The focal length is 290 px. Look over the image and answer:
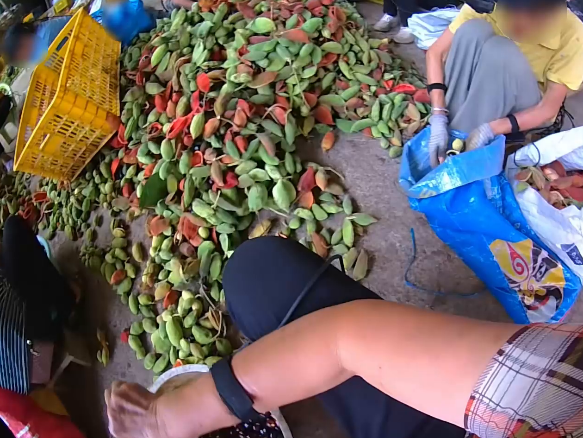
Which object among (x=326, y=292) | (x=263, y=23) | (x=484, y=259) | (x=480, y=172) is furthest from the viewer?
(x=263, y=23)

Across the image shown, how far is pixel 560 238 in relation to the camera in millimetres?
484

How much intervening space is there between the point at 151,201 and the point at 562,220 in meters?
1.134

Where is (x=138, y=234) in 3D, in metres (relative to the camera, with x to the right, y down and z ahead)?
(-0.553, 0.052, 0.915)

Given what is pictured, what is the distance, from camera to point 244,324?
0.323 meters

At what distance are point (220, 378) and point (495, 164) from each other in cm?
74.7

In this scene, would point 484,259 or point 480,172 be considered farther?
point 484,259

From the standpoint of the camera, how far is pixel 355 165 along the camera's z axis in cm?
94.9

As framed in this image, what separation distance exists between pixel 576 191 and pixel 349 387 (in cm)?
87.9

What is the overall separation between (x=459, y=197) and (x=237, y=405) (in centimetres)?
64.9

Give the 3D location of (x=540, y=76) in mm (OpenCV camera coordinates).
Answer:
(694, -433, 511)

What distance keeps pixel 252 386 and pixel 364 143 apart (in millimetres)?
926

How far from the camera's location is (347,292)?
32.5 cm

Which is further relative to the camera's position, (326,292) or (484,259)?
(484,259)

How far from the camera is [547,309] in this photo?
1.843 feet

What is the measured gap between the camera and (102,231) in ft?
3.016

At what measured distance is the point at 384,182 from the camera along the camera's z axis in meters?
0.903

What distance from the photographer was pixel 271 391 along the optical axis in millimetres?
220

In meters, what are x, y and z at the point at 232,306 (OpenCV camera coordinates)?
(-0.075, 0.104, 0.332)

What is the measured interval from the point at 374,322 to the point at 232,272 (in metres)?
0.184

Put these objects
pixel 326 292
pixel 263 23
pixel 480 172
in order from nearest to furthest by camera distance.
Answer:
pixel 326 292
pixel 480 172
pixel 263 23

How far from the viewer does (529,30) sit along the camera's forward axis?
0.418 m
